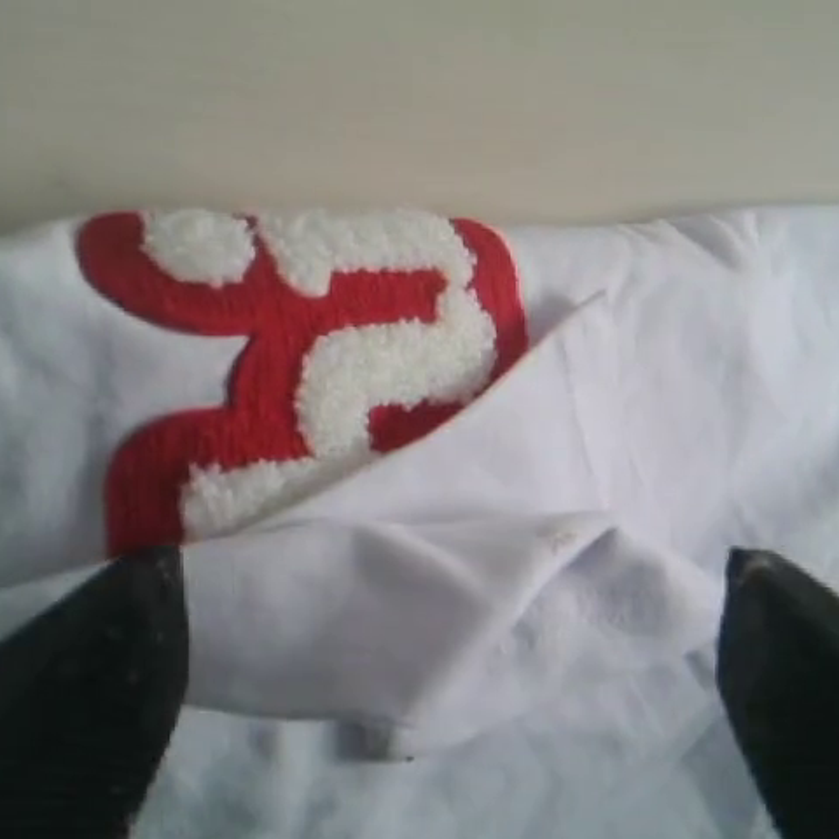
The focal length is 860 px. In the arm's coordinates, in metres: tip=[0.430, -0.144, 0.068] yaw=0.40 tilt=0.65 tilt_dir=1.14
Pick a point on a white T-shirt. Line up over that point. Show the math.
White T-shirt: at (472, 610)
Spot straight below the gripper: (348, 569)
Error right in the image ≈ 0.022 m
Error up in the image ≈ -0.008 m
Image right, in the arm's axes = (cos(yaw), sin(yaw)) = (cos(0.40), sin(0.40)) = (0.921, 0.389)
Image up, in the arm's axes = (-sin(yaw), cos(yaw)) = (-0.389, 0.921)
Move = error right × image right + error up × image up = 0.022 × (0.921, 0.389) + (-0.008) × (-0.389, 0.921) = (0.023, 0.001) m
Goal = tip + move = (0.430, -0.144) + (0.023, 0.001) = (0.453, -0.143) m
Length of the move = √(0.023² + 0.001²) = 0.023 m
Lined up before moving (within 0.02 m)? 0.023 ≥ 0.02, so no
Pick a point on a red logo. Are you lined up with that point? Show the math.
Red logo: at (306, 357)
Spot straight below the gripper: (348, 569)
Error right in the image ≈ -0.007 m
Error up in the image ≈ 0.039 m
Image right, in the arm's axes = (cos(yaw), sin(yaw)) = (cos(0.40), sin(0.40)) = (0.921, 0.389)
Image up, in the arm's axes = (-sin(yaw), cos(yaw)) = (-0.389, 0.921)
Move = error right × image right + error up × image up = -0.007 × (0.921, 0.389) + 0.039 × (-0.389, 0.921) = (-0.022, 0.033) m
Goal = tip + move = (0.430, -0.144) + (-0.022, 0.033) = (0.408, -0.111) m
Length of the move = √((-0.022)² + 0.033²) = 0.040 m
Lined up (within 0.02 m)? 0.040 ≥ 0.02, so no
